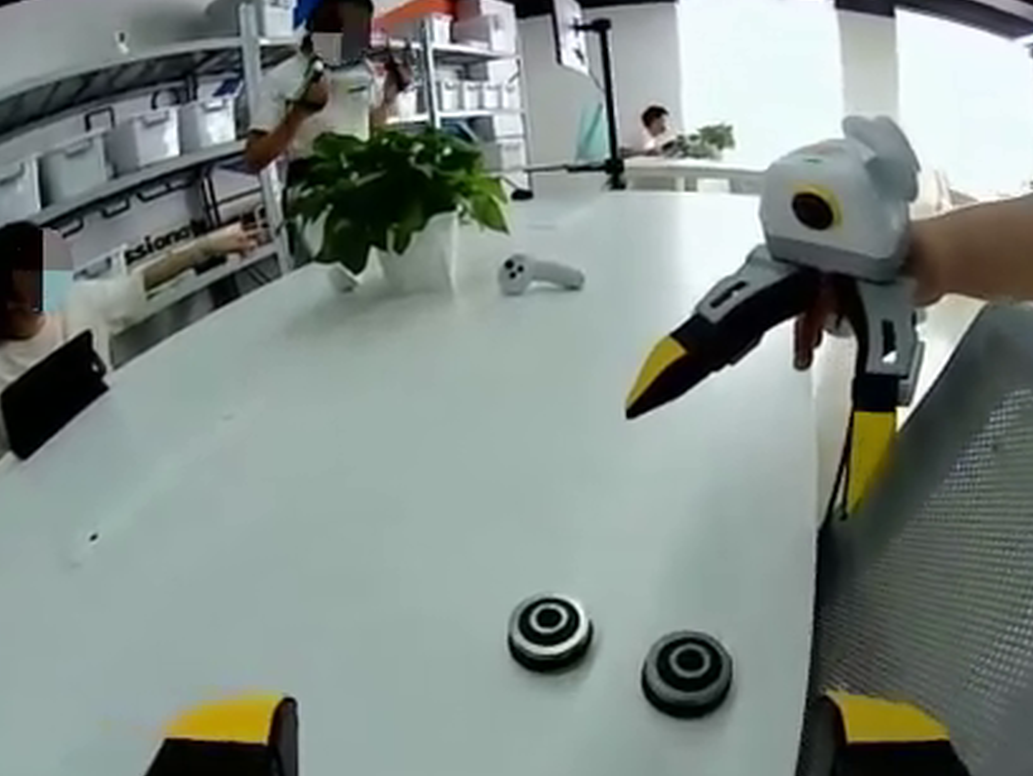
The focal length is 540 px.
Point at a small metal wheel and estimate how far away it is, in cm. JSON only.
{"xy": [549, 628], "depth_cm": 26.0}
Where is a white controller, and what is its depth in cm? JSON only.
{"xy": [521, 269], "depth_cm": 75.7}
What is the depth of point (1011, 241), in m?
0.229
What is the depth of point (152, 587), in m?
0.311
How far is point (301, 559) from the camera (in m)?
0.337
